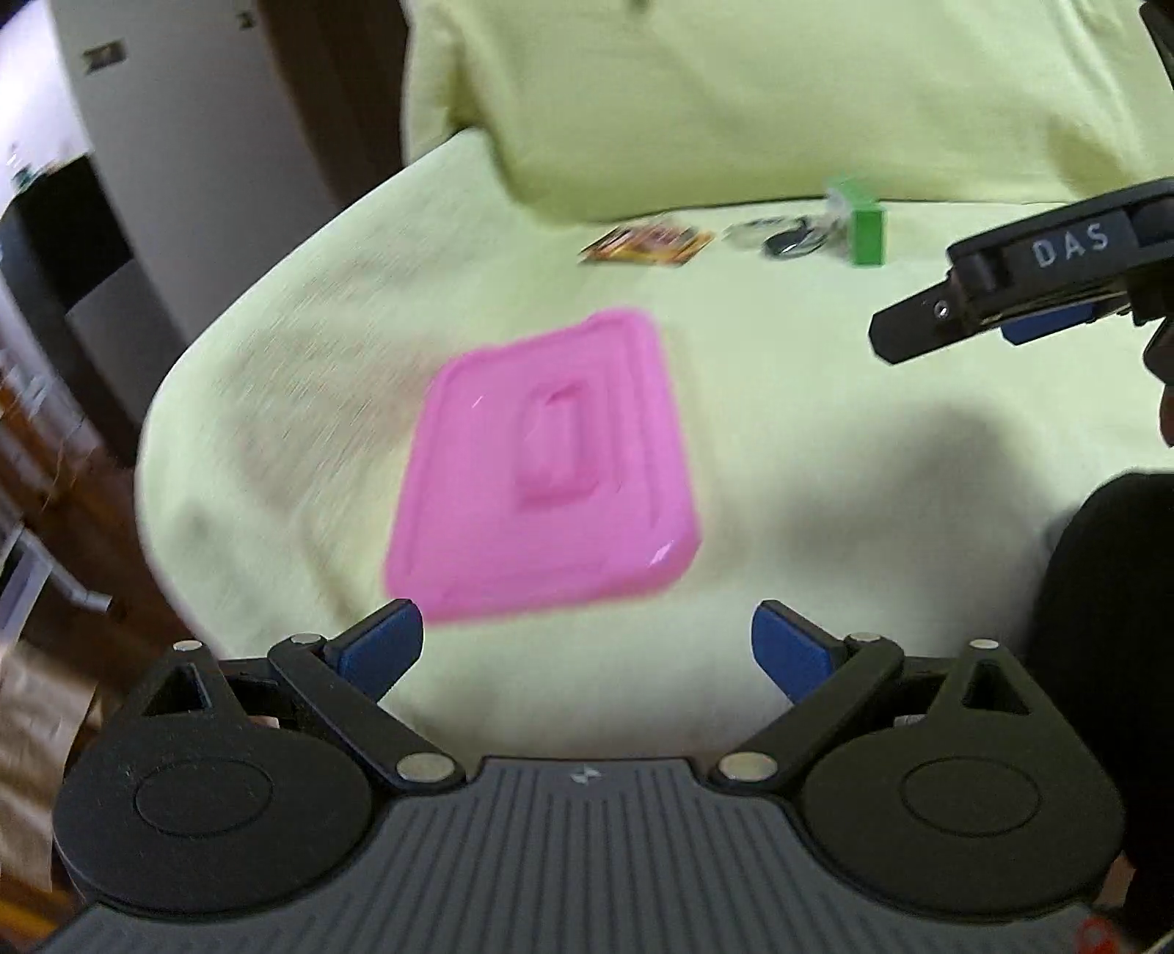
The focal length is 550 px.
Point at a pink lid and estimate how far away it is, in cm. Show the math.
Position in the image: (548, 478)
Opposite edges: (400, 495), (680, 440)
Size in pixels = sqrt((680 - 400)^2 + (495 - 440)^2) = 285 px
Physical size ≈ 17.6 cm
Distance = focal length * physical size / size in pixels = 550 * 17.6 / 285 = 34.0 cm
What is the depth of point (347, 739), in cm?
6.5
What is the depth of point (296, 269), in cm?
29.8
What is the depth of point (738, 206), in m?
0.586
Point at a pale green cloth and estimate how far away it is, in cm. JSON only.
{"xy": [613, 107], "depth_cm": 51.4}
